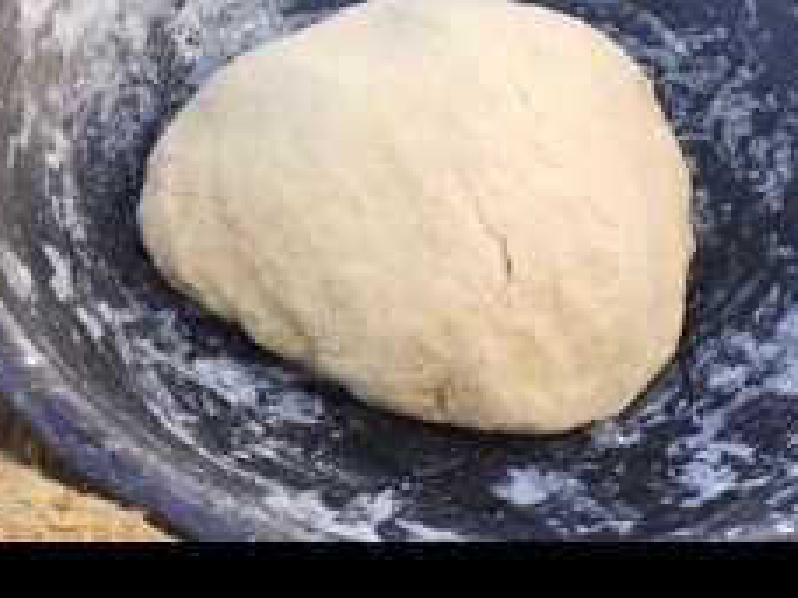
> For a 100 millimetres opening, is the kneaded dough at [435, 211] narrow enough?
Nope.
